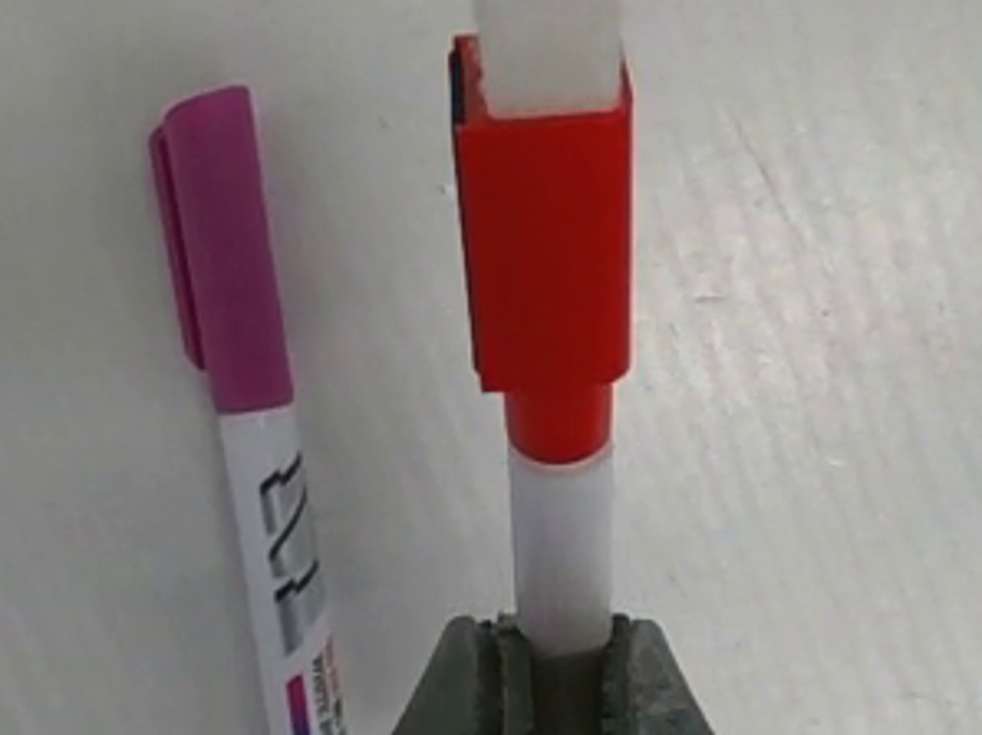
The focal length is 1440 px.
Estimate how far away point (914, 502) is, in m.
0.206
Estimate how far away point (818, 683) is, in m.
0.208
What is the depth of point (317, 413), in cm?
19.6
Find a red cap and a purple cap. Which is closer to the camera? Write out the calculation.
Red cap: pixel (538, 163), depth ≈ 9.5 cm
Purple cap: pixel (209, 149), depth ≈ 18.3 cm
Depths: 9.5 < 18.3
Closer: red cap
